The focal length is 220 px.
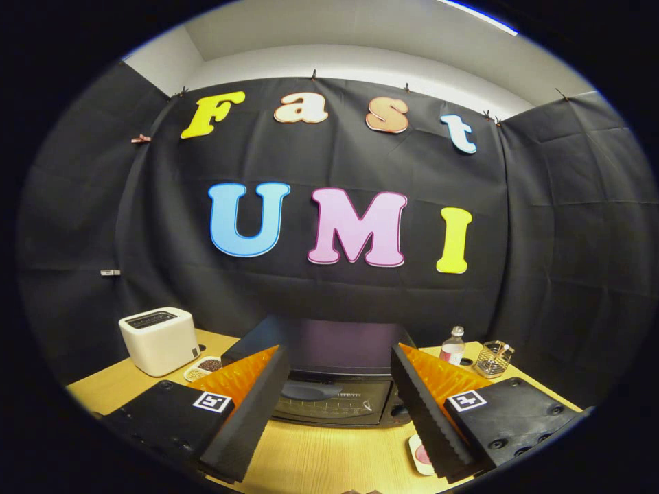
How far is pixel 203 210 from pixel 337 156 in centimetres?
59.0

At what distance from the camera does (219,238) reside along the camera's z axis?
0.785 meters

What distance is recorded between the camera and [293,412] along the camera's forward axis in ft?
0.891

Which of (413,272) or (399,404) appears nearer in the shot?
(399,404)

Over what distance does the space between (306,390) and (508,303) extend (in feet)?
3.491

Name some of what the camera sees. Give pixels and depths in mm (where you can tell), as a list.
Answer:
- black toaster oven (333, 377): 261 mm
- wooden counter (319, 460)

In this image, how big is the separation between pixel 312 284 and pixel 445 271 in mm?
541

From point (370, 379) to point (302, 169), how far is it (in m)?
0.816

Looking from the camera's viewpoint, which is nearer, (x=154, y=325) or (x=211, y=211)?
(x=154, y=325)

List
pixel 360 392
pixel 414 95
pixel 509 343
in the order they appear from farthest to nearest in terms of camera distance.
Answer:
pixel 414 95 → pixel 509 343 → pixel 360 392

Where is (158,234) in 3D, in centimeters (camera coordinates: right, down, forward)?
(-72.6, -6.8, 75.4)

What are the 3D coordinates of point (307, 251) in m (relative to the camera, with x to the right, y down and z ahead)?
(-0.078, 0.018, 0.808)

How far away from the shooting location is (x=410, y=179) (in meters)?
0.861

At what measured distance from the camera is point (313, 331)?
43.0 centimetres

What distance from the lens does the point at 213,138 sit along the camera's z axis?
81.1cm

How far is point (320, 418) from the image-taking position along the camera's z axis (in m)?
0.270

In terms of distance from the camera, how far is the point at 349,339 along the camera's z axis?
39.1 cm

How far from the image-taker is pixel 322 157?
2.751 feet
